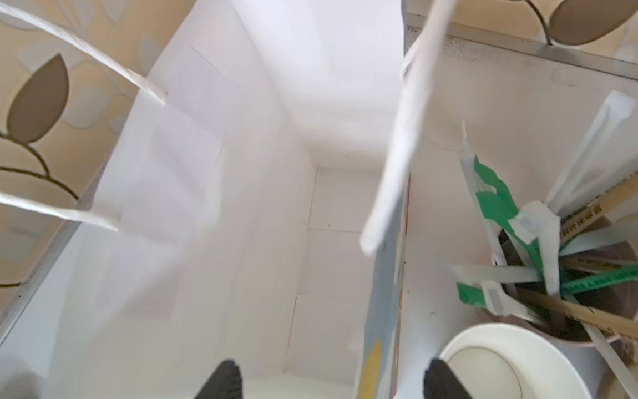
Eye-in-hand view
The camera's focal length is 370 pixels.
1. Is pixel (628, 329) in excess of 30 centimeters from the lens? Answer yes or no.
no
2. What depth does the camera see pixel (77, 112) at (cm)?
50.2 centimeters
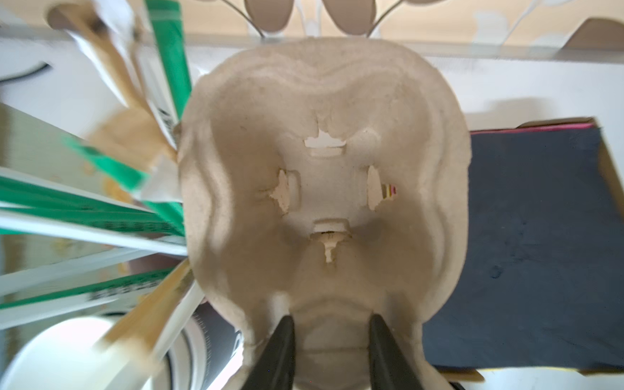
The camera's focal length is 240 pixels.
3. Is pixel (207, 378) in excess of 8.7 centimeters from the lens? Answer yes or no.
yes
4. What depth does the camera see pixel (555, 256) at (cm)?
20.0 centimeters
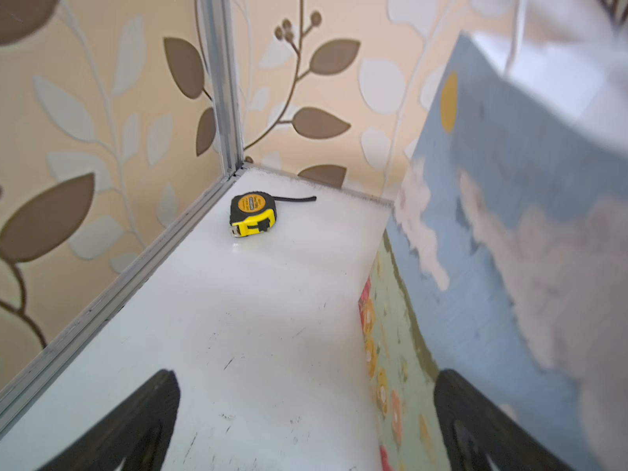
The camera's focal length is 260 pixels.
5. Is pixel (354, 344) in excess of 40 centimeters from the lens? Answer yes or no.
no
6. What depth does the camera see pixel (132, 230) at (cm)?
37.5 centimeters
